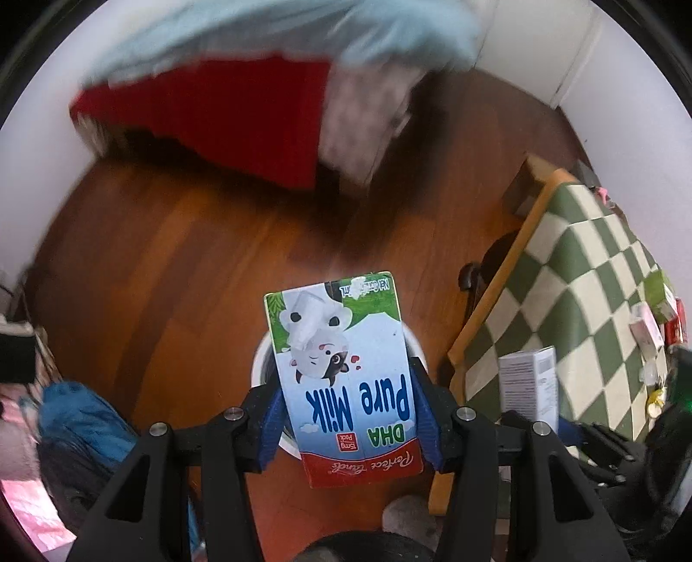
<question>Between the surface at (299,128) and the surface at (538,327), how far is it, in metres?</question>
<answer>approx. 0.618 m</answer>
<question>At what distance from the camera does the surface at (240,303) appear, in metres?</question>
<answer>approx. 0.673 m</answer>
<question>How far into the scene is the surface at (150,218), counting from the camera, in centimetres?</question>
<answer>approx. 75.3 cm</answer>
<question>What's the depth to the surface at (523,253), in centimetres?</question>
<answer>approx. 38.6 cm</answer>
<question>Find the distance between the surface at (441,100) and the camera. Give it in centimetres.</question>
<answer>approx. 112.2 cm</answer>
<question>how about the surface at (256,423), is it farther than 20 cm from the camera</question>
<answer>no</answer>
